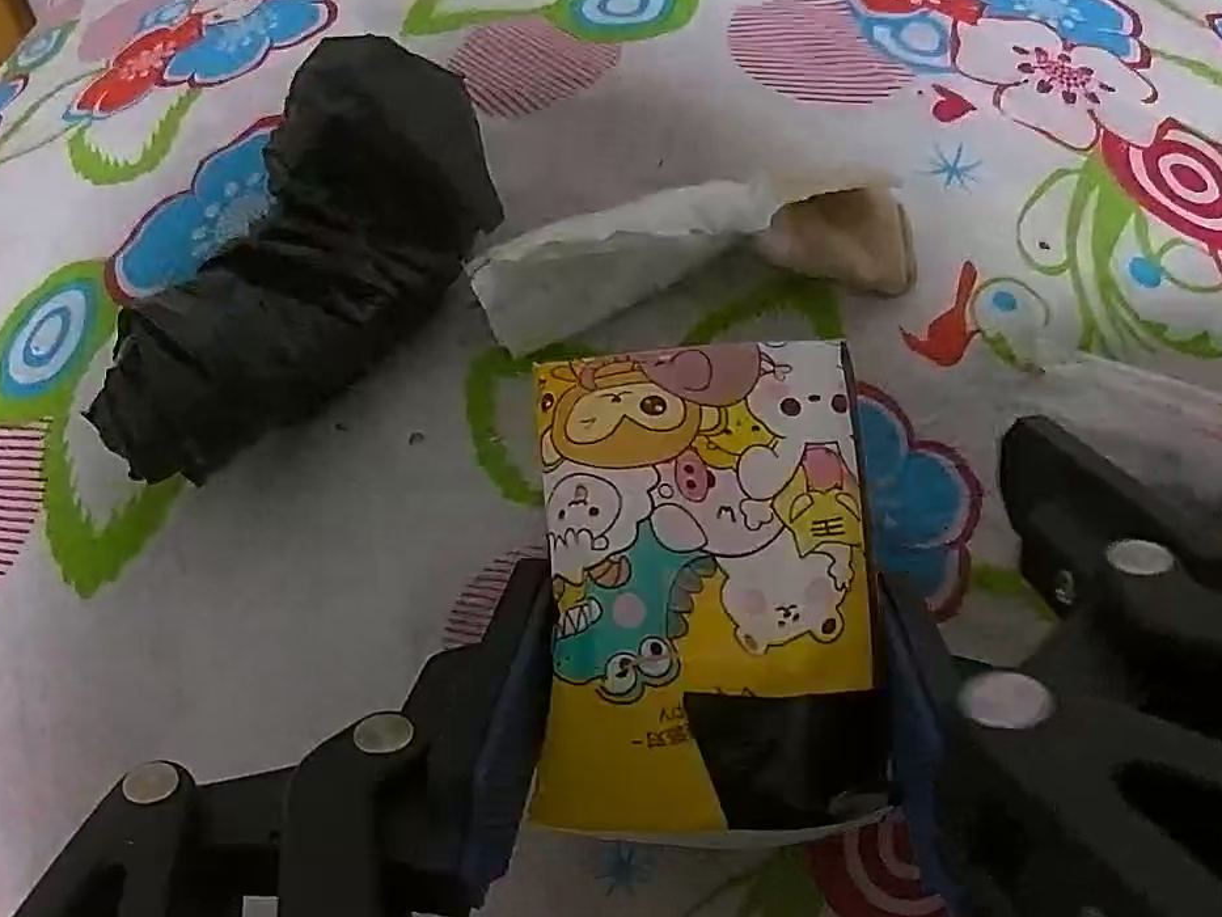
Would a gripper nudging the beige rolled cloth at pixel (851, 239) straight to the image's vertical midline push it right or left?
left
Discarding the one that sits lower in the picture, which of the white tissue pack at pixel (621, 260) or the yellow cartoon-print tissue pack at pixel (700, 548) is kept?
the white tissue pack
